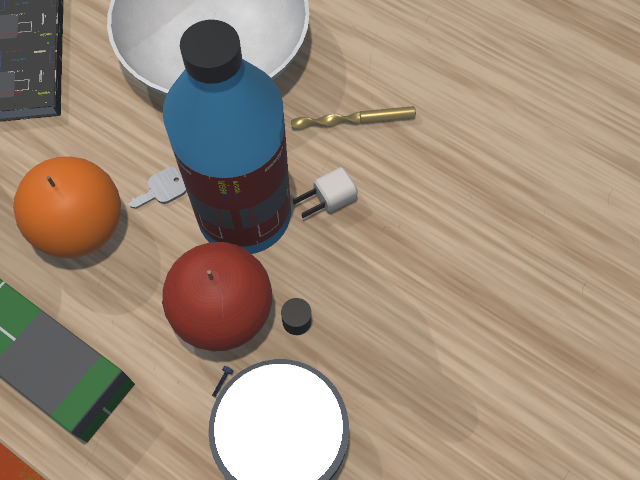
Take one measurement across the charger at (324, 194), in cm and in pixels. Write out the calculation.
True span ≈ 2.6 cm
Endpoints: (316, 179), (333, 210)
Span in pixels = √((333 - 316)² + (210 - 179)²) = 35 px
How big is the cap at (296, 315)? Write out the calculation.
True span ≈ 2.4 cm
Endpoints: (296, 298), (296, 334)
Span in pixels = 334 - 298 = 36 px
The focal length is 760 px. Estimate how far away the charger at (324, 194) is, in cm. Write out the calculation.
Distance = focal length · true span / span in pixels = 760 · 2.6 / 35 = 56.5 cm
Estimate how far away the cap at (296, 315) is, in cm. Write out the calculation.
Distance = focal length · true span / span in pixels = 760 · 2.4 / 36 = 50.7 cm
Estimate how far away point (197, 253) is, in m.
0.473
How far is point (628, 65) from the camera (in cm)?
60.5
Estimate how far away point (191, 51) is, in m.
0.375
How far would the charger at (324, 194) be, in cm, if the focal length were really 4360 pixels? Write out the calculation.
Distance = focal length · true span / span in pixels = 4360 · 2.6 / 35 = 323.9 cm
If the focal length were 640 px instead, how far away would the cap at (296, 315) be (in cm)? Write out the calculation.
Distance = focal length · true span / span in pixels = 640 · 2.4 / 36 = 42.7 cm
